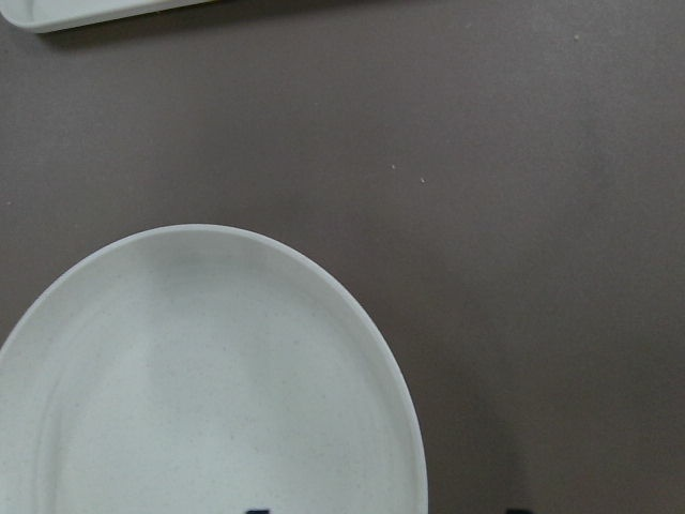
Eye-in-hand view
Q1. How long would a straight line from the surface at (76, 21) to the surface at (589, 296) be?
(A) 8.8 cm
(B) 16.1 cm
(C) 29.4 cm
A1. C

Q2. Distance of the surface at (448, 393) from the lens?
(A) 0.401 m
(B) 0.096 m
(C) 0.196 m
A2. C

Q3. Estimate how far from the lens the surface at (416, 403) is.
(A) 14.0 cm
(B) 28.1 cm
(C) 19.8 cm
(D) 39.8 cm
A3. C

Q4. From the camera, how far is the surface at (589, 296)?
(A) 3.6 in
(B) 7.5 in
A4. B

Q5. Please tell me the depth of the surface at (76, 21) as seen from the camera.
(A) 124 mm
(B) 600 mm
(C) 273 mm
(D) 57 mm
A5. C

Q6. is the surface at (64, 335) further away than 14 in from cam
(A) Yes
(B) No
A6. B

